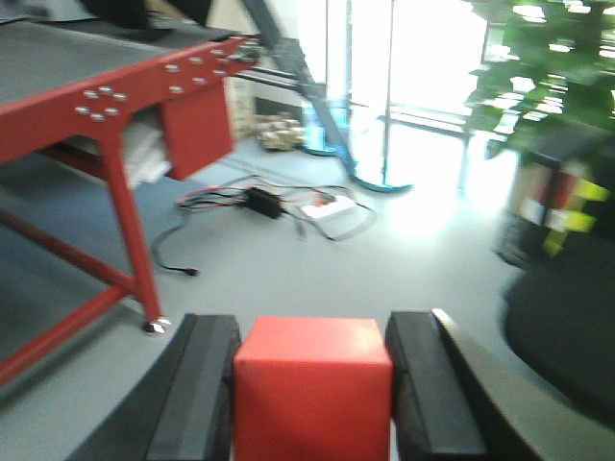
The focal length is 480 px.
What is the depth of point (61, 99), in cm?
99.9
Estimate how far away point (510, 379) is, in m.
0.081
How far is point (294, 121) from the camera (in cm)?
269.5
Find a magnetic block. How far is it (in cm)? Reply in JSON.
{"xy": [313, 389], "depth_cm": 9.2}
